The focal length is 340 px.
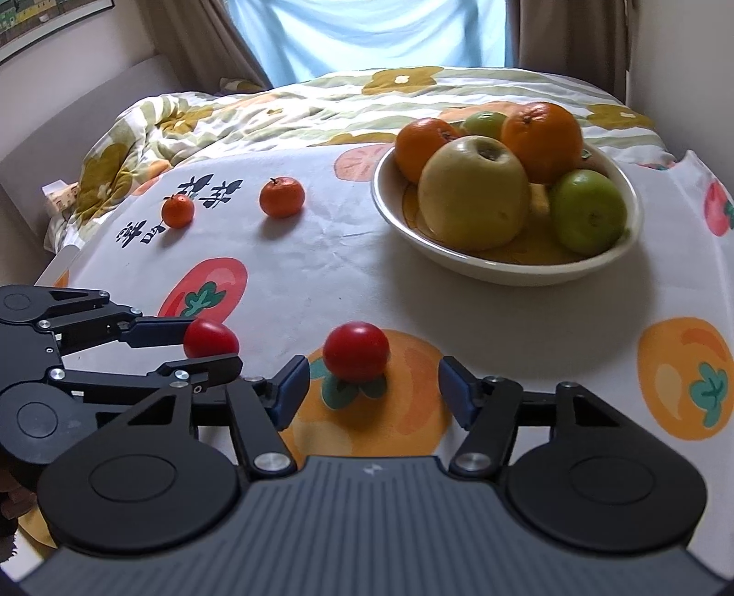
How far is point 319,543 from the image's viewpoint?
0.038 m

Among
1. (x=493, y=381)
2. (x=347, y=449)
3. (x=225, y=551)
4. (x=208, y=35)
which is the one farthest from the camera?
(x=208, y=35)

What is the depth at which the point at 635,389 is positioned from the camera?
0.445 feet

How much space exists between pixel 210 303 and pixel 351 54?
1.578 meters

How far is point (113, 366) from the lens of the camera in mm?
207

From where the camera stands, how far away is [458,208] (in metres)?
0.187

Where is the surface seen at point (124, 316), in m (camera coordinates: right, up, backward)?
(-0.140, -0.020, -0.157)

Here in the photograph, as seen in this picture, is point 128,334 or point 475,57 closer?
point 128,334

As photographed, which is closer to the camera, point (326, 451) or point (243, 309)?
point (326, 451)

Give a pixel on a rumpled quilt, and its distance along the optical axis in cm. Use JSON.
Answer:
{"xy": [193, 119], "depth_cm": 111.4}

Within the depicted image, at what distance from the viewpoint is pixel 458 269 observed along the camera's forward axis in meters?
0.187

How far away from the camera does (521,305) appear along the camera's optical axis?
18.7cm

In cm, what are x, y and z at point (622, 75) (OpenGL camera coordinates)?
(100.8, 82.6, -89.4)

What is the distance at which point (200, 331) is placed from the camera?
180 mm

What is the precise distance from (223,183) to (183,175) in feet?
0.370

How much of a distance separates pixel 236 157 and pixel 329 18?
53.29 inches

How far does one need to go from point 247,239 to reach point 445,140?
180 mm

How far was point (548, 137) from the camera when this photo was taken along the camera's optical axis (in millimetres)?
183
